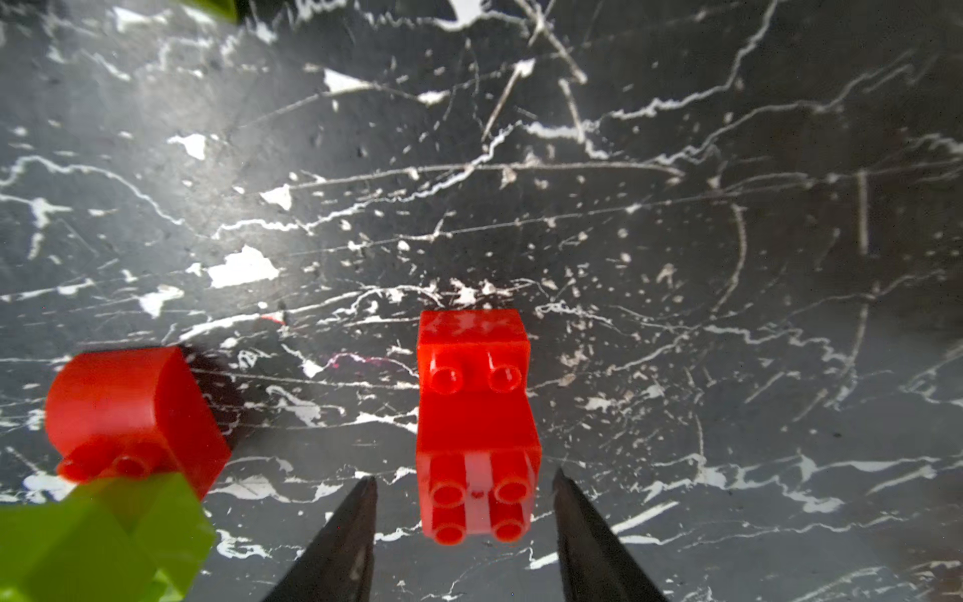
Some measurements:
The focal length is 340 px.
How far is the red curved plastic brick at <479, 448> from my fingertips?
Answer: 20 millimetres
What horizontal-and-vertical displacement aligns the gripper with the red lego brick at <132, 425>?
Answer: 99 millimetres left, 15 millimetres up
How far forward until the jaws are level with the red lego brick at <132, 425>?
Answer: 10 millimetres
